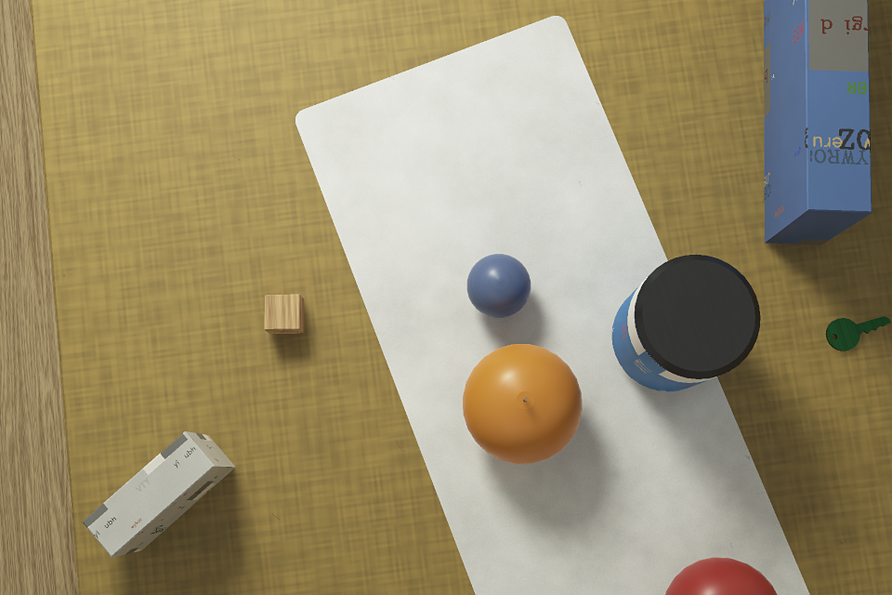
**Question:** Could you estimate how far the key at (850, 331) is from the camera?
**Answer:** roughly 78 cm

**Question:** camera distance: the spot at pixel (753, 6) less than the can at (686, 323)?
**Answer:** no

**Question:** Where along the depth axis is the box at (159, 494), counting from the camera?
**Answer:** roughly 71 cm

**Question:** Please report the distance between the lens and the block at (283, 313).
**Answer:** roughly 77 cm

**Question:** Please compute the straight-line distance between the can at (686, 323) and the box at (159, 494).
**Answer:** roughly 33 cm

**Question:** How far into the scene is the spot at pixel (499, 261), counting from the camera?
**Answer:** roughly 76 cm

